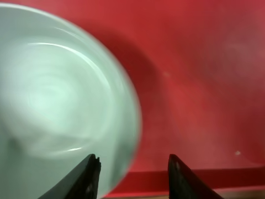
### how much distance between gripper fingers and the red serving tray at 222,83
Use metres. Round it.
0.10 m

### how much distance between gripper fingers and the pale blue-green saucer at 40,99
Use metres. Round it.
0.08 m

